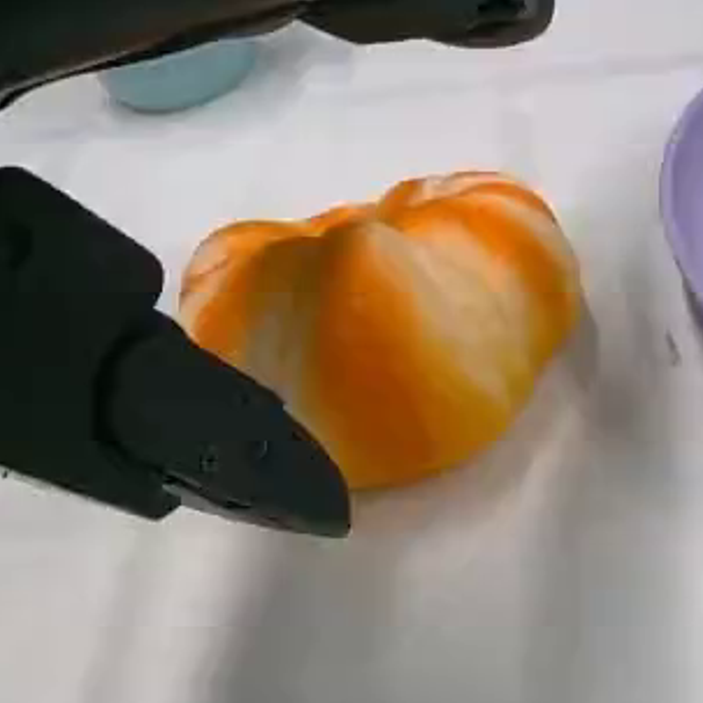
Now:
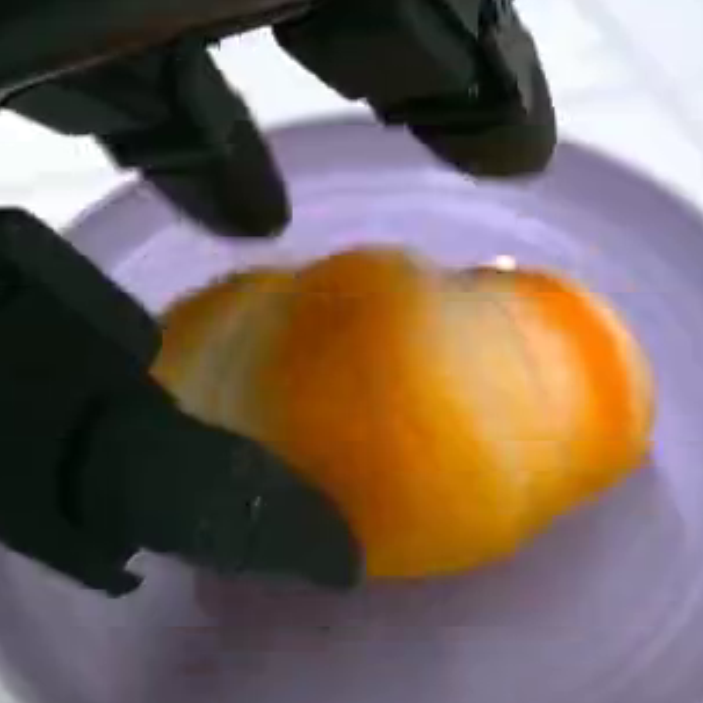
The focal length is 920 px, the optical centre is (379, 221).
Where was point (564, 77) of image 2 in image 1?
out of view
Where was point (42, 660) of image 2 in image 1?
out of view
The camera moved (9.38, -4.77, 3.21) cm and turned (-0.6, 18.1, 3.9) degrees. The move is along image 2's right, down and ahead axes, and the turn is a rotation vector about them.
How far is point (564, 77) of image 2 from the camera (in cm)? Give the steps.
Same point in image 1: out of view, so can't triangulate
Estimated depth ~ 34.3 cm
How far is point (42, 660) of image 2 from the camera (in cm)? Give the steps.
Same point in image 1: out of view, so can't triangulate
Estimated depth ~ 17.2 cm
